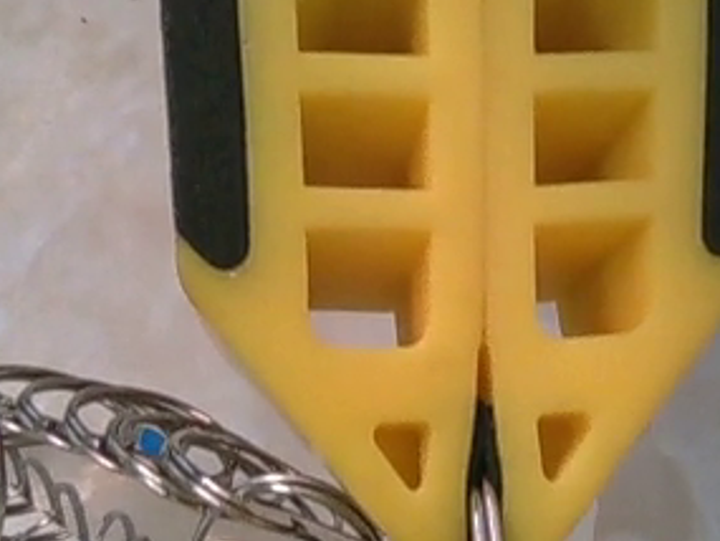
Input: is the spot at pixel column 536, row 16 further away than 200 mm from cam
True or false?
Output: False
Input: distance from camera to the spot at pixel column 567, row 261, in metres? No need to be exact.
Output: Around 0.09 m
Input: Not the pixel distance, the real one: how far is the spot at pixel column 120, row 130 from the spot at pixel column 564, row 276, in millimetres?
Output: Around 219 mm
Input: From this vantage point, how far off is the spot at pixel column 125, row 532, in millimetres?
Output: Around 223 mm
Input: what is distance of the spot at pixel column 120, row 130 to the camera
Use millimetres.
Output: Around 291 mm
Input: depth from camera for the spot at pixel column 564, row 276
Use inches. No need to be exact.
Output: Around 4 in
